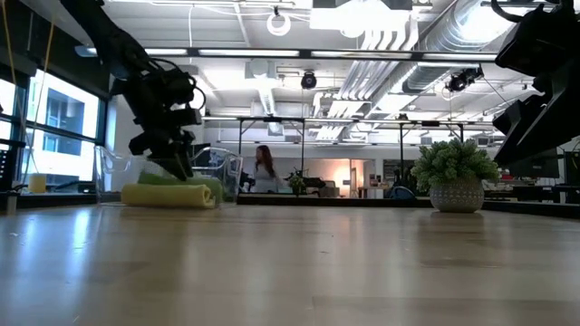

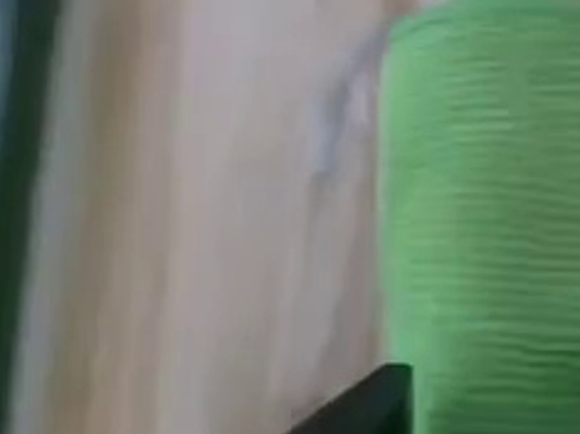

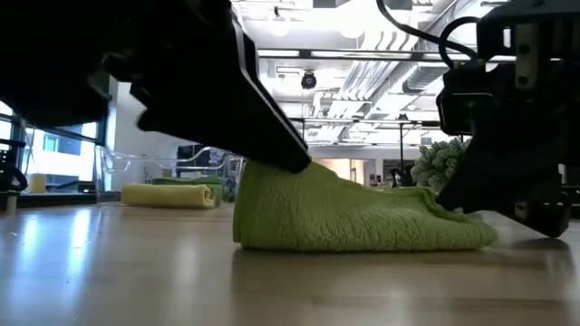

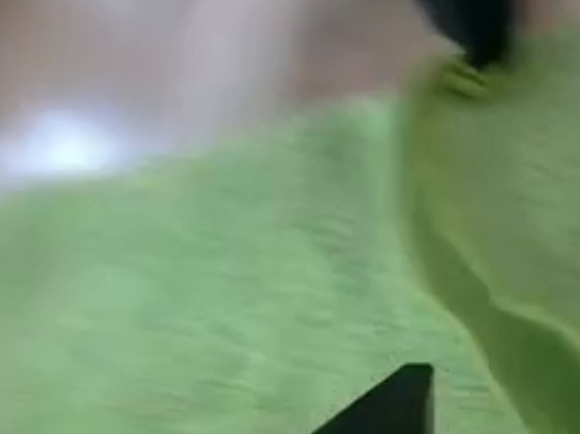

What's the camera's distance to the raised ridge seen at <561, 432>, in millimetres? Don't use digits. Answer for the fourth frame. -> One hundred forty-five millimetres.
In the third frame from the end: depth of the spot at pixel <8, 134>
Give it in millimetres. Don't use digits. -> Two hundred nineteen millimetres.
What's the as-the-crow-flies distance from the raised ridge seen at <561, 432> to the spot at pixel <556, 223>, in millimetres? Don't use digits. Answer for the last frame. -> Forty-nine millimetres.
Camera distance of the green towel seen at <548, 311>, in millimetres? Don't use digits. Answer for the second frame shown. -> One hundred six millimetres.
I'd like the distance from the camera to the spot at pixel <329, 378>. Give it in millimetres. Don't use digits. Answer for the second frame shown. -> One hundred seventy millimetres.
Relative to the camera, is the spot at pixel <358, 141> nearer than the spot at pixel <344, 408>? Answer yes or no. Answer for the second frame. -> No.
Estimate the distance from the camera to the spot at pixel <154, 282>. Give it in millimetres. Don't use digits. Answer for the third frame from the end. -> One hundred ninety-three millimetres.
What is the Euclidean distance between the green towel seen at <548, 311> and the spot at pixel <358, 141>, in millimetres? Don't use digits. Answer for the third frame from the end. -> Eighty-two millimetres.
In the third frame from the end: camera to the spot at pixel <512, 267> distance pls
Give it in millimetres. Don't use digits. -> One hundred nine millimetres.
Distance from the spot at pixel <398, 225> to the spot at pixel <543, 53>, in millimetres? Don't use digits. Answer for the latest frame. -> Fifty-nine millimetres.
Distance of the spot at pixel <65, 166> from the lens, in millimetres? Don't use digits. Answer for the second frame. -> Two hundred ten millimetres.
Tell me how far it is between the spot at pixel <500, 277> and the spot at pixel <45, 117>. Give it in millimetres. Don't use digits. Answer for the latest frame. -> One hundred ninety-four millimetres.
